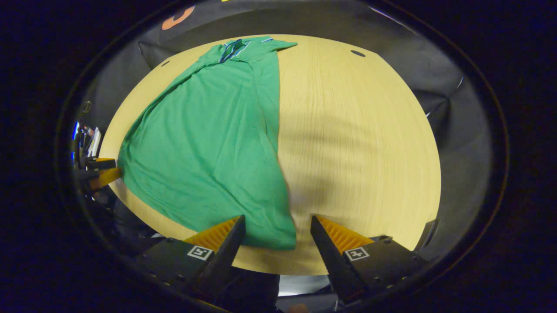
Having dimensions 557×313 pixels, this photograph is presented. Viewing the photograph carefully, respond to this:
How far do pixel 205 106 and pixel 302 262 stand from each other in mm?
277

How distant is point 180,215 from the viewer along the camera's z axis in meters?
0.133

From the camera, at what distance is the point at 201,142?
163 mm

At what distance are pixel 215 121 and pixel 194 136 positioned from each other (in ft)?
0.123

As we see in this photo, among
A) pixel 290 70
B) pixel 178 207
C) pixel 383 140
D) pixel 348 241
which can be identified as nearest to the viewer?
pixel 348 241

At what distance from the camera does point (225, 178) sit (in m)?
0.148

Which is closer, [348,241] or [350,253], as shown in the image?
[350,253]

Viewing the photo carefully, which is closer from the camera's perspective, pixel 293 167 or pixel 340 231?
pixel 340 231

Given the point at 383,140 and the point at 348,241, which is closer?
the point at 348,241

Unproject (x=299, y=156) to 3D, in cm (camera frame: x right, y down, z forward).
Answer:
(2.3, -0.5, 15.7)

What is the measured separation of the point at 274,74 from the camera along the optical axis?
202mm

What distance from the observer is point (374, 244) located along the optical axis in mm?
63

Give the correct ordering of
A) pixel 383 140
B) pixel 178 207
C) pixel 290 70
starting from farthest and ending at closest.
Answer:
1. pixel 290 70
2. pixel 383 140
3. pixel 178 207

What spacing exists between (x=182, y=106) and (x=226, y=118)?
0.105 meters

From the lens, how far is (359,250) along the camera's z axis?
6.2cm

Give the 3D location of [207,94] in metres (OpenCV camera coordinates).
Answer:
(-0.121, -0.127, 0.190)

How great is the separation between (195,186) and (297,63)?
0.312m

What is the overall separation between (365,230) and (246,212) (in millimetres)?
144

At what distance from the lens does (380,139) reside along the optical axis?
0.529 ft

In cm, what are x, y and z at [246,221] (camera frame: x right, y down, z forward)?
(-3.5, 7.5, 13.6)

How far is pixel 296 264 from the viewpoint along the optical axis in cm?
11.8

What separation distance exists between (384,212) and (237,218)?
18.0 cm

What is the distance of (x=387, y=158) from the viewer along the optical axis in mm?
152
